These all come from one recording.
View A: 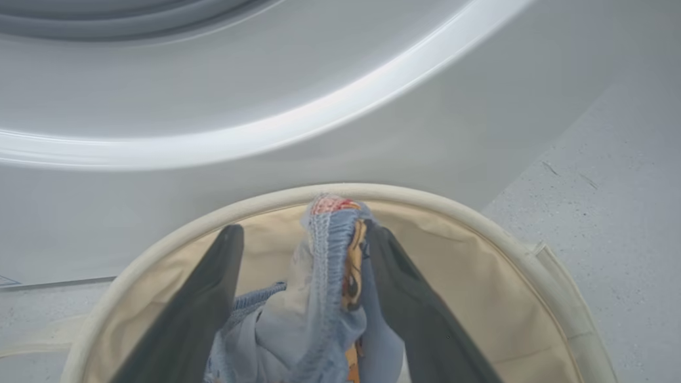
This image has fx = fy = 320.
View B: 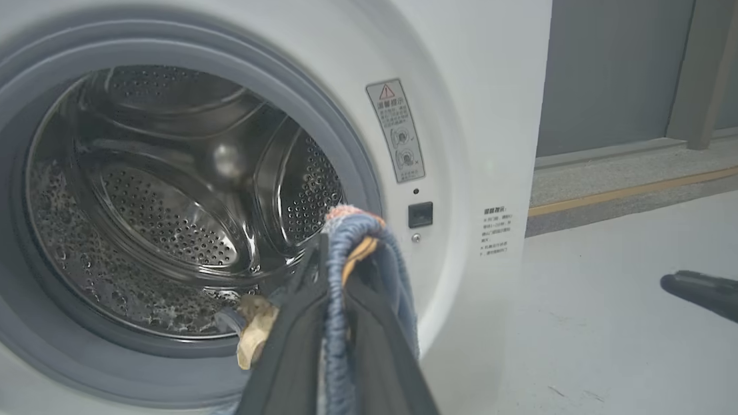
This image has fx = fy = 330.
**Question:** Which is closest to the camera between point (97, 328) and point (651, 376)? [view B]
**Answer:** point (97, 328)

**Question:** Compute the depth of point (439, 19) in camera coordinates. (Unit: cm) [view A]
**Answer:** 16.7 centimeters

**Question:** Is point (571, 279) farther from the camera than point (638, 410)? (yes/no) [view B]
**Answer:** yes

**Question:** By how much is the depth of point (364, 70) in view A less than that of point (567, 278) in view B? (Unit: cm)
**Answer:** 76.5 centimeters

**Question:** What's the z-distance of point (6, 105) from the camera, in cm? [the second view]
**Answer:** 17.7 centimeters

